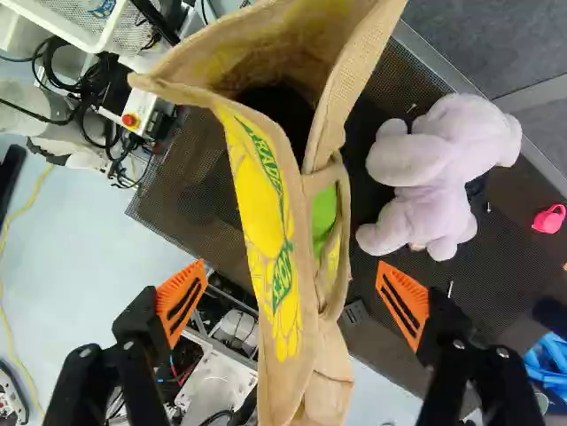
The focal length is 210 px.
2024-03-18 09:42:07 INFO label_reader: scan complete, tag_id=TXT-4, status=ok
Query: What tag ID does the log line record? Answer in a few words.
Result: TXT-4
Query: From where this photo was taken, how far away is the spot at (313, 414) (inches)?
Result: 10.5 in
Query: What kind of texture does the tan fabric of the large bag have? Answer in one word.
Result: Woven
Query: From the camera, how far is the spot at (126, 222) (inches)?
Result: 45.0 in
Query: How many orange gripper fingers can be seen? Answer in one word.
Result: Two
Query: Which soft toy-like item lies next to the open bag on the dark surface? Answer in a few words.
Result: A pale purple plush toy
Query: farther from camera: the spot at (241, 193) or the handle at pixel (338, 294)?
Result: The spot at (241, 193)
